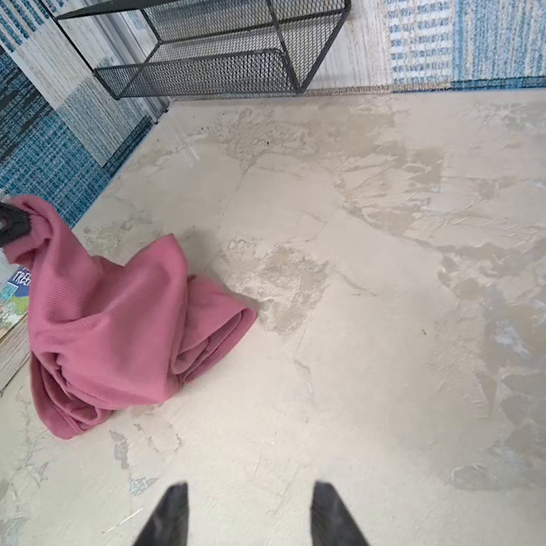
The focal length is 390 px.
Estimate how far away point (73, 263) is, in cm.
30.1
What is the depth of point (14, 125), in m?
0.570
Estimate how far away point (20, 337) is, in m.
0.449
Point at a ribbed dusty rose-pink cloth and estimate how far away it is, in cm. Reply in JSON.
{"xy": [117, 320], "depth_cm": 29.7}
